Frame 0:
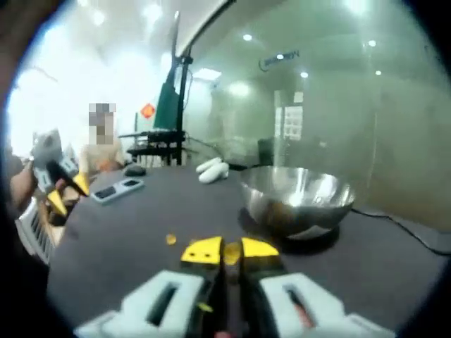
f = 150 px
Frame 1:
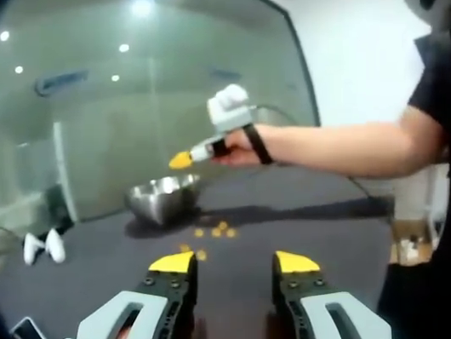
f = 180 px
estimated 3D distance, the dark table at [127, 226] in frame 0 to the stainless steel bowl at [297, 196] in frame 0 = 33.6 centimetres
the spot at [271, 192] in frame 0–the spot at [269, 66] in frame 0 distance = 60.6 centimetres
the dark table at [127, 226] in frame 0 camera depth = 20.3 centimetres
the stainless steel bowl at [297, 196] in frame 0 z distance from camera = 28.3 centimetres
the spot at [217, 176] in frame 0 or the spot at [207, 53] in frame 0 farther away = the spot at [207, 53] in frame 0
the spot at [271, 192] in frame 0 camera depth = 29.7 centimetres
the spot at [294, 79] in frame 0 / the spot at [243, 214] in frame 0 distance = 54.6 centimetres
